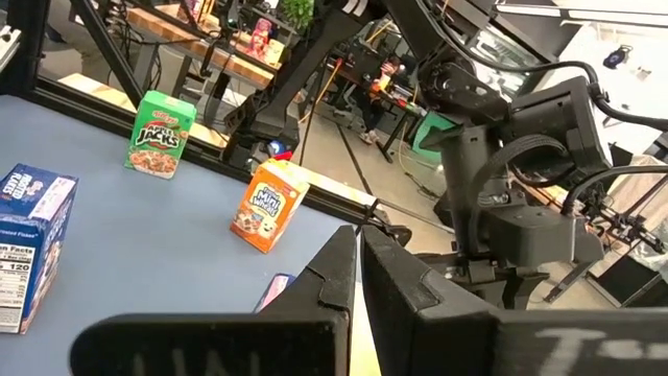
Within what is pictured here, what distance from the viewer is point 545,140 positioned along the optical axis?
10.40 inches

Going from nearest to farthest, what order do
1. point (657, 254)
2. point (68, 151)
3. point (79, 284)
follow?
point (79, 284)
point (68, 151)
point (657, 254)

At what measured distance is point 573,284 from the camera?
3.364 meters

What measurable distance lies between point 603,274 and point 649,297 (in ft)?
1.314

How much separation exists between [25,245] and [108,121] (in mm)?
399

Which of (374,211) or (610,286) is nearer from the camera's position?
(374,211)

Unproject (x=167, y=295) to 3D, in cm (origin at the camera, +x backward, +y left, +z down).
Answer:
(-38.1, 18.5, 12.2)

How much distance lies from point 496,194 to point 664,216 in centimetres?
419.1

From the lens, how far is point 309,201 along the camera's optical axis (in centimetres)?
72.6

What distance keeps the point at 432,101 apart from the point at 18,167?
1.281ft

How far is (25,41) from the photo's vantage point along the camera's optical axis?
21.33 inches

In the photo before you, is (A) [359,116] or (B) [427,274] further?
(A) [359,116]

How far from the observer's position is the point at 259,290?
0.454 m

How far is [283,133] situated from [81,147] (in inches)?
13.05

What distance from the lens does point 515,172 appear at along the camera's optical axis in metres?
0.302

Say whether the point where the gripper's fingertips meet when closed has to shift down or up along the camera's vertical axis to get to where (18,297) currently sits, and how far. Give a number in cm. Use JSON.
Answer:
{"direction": "down", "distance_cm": 7.2}

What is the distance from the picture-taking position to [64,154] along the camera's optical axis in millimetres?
493

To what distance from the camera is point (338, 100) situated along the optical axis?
4295 mm

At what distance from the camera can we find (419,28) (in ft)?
1.223

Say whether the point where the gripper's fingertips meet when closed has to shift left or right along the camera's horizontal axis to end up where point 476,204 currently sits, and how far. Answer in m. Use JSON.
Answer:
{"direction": "right", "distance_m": 0.117}

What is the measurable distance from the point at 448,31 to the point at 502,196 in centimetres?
18.6

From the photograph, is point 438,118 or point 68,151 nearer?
point 438,118

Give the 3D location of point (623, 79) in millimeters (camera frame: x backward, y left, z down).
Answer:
(-4128, -3596, -1315)

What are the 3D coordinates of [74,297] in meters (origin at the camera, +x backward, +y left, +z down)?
(-0.328, 0.252, 0.108)

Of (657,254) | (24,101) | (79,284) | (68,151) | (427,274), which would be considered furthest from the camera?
(657,254)

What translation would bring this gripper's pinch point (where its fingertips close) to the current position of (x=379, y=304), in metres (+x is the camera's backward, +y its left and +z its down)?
(0.028, -0.001, 0.010)

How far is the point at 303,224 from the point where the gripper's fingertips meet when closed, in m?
0.554
